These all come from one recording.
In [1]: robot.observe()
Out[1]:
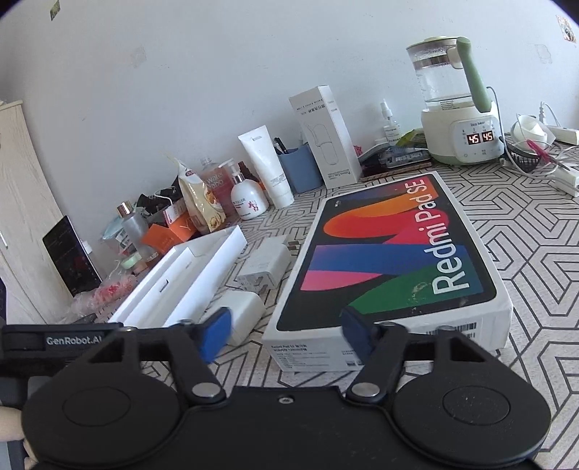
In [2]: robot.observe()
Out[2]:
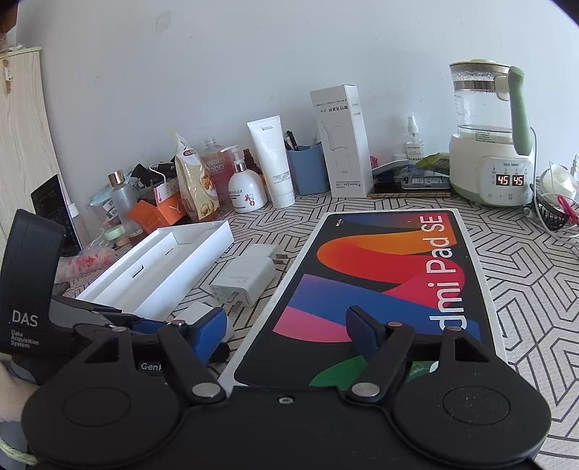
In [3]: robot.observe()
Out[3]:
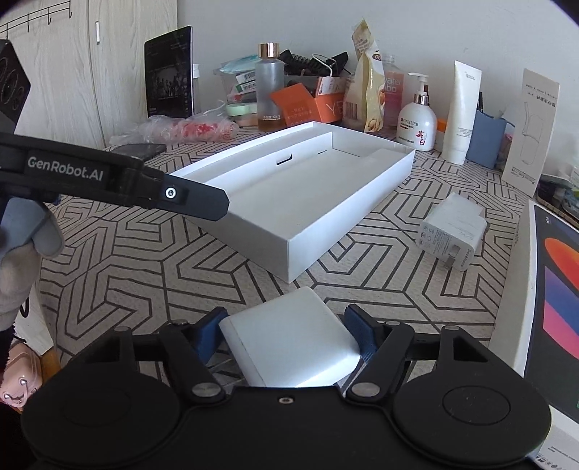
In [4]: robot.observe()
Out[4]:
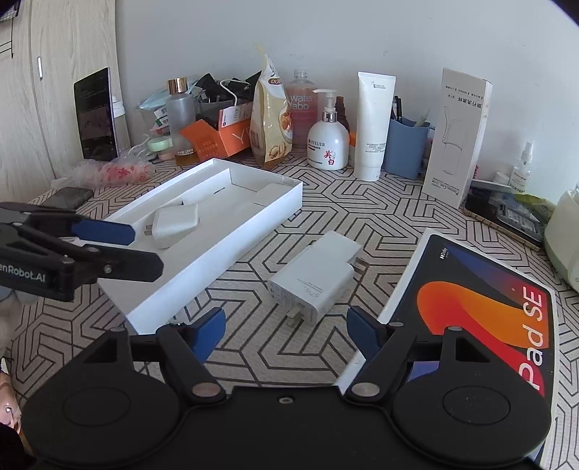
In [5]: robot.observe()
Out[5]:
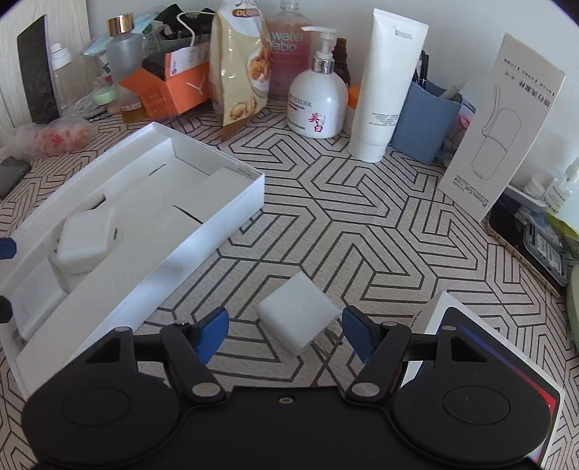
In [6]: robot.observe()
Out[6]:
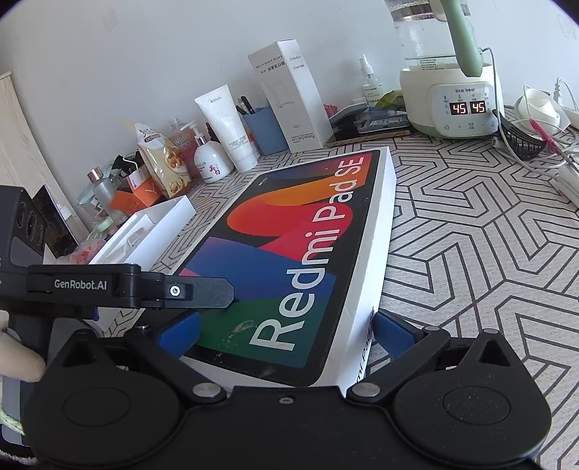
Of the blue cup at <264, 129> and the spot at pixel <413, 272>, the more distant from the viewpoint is the blue cup at <264, 129>.
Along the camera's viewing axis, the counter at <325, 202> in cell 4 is 37.5 cm out.
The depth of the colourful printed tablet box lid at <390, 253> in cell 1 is 21.6 cm.
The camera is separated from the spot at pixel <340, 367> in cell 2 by 14.5 cm.
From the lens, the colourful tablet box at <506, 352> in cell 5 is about 13.3 cm away.
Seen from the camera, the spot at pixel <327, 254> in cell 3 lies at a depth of 21.2 cm.
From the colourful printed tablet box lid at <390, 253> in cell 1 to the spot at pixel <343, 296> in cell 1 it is 5.9 cm.
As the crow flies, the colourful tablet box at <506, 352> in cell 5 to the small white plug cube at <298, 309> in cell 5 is 15.7 cm.
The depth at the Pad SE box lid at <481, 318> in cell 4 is 16.7 cm.
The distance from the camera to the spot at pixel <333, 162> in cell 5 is 29.7 cm.
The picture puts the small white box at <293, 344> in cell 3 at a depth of 11.1 cm.
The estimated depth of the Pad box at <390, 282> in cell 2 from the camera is 20.0 cm.
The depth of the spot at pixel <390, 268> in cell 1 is 20.0 cm.
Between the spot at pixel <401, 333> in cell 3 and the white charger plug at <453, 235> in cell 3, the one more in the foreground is the spot at pixel <401, 333> in cell 3.
